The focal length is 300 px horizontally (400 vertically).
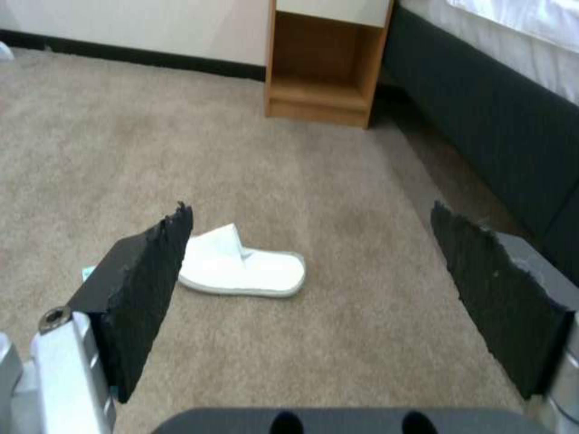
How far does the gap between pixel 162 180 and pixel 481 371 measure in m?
0.777

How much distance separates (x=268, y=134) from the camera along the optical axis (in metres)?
1.019

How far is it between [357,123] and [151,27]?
0.913 metres

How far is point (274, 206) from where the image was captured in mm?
762

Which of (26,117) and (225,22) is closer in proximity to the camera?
(26,117)

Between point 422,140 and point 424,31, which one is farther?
point 422,140

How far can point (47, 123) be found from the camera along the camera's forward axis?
886 millimetres

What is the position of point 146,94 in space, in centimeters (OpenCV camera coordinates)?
(-54.3, -34.9, 111.0)

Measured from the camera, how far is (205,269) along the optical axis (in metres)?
0.559

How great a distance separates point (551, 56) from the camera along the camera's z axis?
46.3 centimetres

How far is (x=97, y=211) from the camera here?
26.20 inches

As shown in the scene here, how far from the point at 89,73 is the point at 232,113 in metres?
0.606

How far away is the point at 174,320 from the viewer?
0.513 m

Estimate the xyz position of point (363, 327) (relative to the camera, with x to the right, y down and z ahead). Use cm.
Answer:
(13.8, 15.7, 55.4)

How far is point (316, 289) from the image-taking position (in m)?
0.601

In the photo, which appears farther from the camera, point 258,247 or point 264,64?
point 264,64

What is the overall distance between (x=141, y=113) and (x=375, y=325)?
90.9 cm

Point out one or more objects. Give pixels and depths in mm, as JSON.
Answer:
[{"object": "slipper", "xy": [242, 268], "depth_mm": 572}]
